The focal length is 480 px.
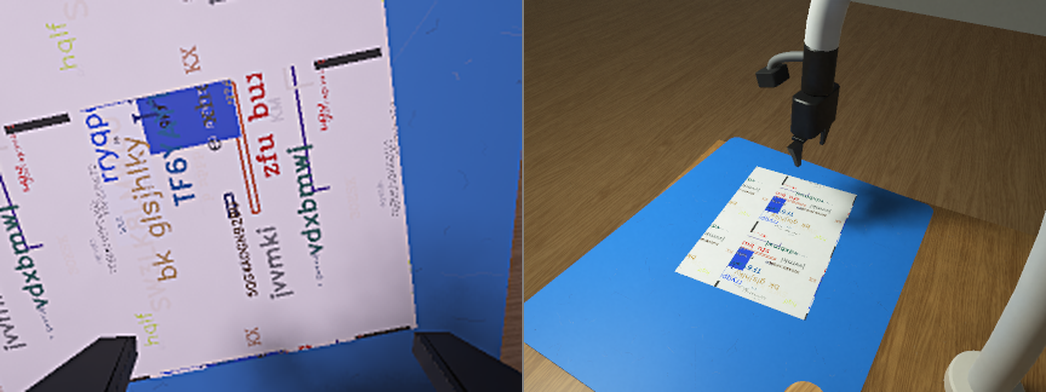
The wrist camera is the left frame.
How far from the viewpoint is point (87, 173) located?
220 mm

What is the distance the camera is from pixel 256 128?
8.66 inches

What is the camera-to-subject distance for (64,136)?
0.705 feet

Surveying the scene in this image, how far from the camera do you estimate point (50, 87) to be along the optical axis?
0.21 m

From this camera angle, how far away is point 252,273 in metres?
0.24

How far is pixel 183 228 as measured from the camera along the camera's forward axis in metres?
0.23
